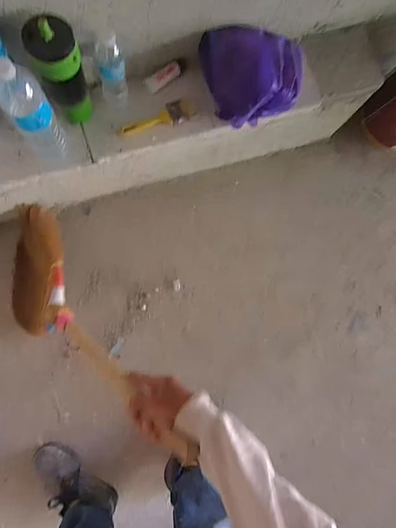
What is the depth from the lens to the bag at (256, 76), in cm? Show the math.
Opposite edges: (200, 66), (303, 66)
True size across the view ≈ 23.7 cm
Size in the image = 303 - 200 = 103 px
Focal length ≈ 330 px
Depth = focal length · true size / size in the image = 330 · 23.7 / 103 = 75.9 cm
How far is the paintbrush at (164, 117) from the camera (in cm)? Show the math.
Opposite edges: (120, 131), (193, 109)
True size across the view ≈ 17.9 cm
Size in the image = √((193 - 120)² + (131 - 109)²) = 76 px
Depth = focal length · true size / size in the image = 330 · 17.9 / 76 = 77.7 cm
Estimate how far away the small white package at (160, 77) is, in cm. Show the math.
Opposite edges: (146, 88), (180, 66)
True size across the view ≈ 9.6 cm
Size in the image = √((180 - 146)² + (88 - 66)²) = 40 px
Depth = focal length · true size / size in the image = 330 · 9.6 / 40 = 79.2 cm
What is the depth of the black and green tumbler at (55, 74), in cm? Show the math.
Opposite edges: (38, 14), (81, 123)
True size across the view ≈ 22.8 cm
Size in the image = √((81 - 38)² + (123 - 14)²) = 117 px
Depth = focal length · true size / size in the image = 330 · 22.8 / 117 = 64.3 cm
